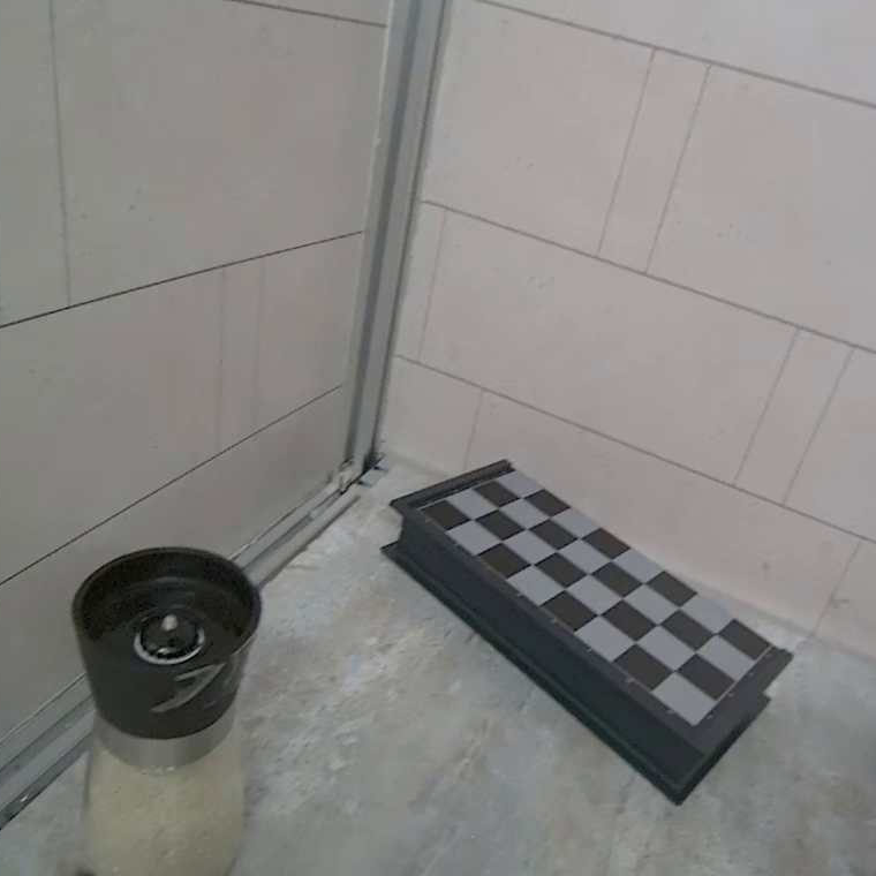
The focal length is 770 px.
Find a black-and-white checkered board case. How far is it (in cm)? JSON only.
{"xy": [636, 651], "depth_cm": 45.8}
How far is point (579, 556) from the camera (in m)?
0.524
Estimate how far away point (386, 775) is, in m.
0.393
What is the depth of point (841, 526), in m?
0.577
